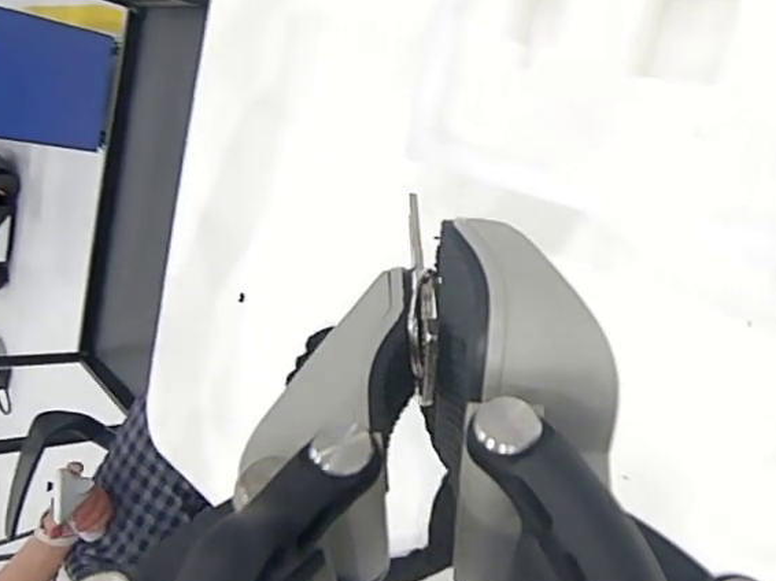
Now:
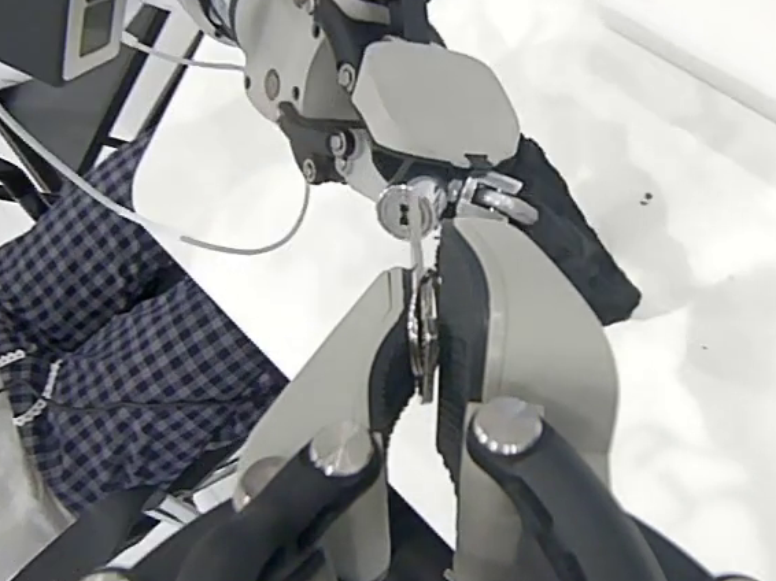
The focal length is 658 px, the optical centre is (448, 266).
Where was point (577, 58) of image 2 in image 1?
[433, 206]
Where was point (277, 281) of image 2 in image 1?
hidden
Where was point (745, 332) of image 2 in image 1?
[656, 450]
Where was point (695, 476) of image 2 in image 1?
out of view
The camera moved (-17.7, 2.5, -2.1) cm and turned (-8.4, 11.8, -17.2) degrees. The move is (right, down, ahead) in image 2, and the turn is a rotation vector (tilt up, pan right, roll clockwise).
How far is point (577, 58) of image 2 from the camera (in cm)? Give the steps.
Match in image 1: (433, 206)
Lens distortion: small
Without the rotation = (433, 206) rotated by (8.4, -11.8, 17.2) degrees = (329, 82)
Shift in x = 329 - 577 = -248 px
Pixels from centre = 329 - 448 = -119 px
Depth = (focal length × move right - pixels from centre × move ahead) / shift = (658 × (-17.7) - (-119) × (-2.1)) / (-248) = (-11646.6 - 249.9) / (-248) = -11896.5 / (-248) = 48.0 cm
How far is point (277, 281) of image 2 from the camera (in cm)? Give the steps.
Match in image 1: hidden, so can't triangulate
Estimated depth ≈ 59.1 cm
